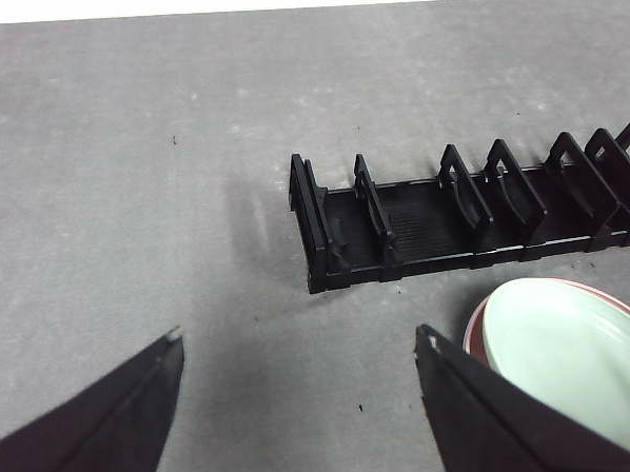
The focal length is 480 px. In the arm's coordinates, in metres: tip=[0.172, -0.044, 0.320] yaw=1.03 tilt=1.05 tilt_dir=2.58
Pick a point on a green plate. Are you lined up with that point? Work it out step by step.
Green plate: pixel (567, 347)
Spot straight below the gripper: below the image
Gap right in the image ≈ 0.258 m
Gap up in the image ≈ 0.143 m
Image right, in the arm's axes = (cos(yaw), sin(yaw)) = (cos(1.03), sin(1.03)) = (0.515, 0.857)
Image up, in the arm's axes = (-sin(yaw), cos(yaw)) = (-0.857, 0.515)
Move = gap right × image right + gap up × image up = 0.258 × (0.515, 0.857) + 0.143 × (-0.857, 0.515) = (0.010, 0.295) m
Goal = tip + move = (0.172, -0.044) + (0.010, 0.295) = (0.182, 0.251) m
Distance to move = √(0.010² + 0.295²) = 0.295 m
Lined up (within 0.02 m)? 0.295 ≥ 0.02, so no
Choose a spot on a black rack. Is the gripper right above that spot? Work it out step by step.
Black rack: pixel (451, 221)
Spot straight below the gripper: below the image
Gap right in the image ≈ 0.174 m
Gap up in the image ≈ 0.281 m
Image right, in the arm's axes = (cos(yaw), sin(yaw)) = (cos(1.03), sin(1.03)) = (0.515, 0.857)
Image up, in the arm's axes = (-sin(yaw), cos(yaw)) = (-0.857, 0.515)
Move = gap right × image right + gap up × image up = 0.174 × (0.515, 0.857) + 0.281 × (-0.857, 0.515) = (-0.151, 0.294) m
Goal = tip + move = (0.172, -0.044) + (-0.151, 0.294) = (0.021, 0.250) m
Distance to move = √((-0.151)² + 0.294²) = 0.331 m
Lined up (within 0.02 m)? 0.331 ≥ 0.02, so no
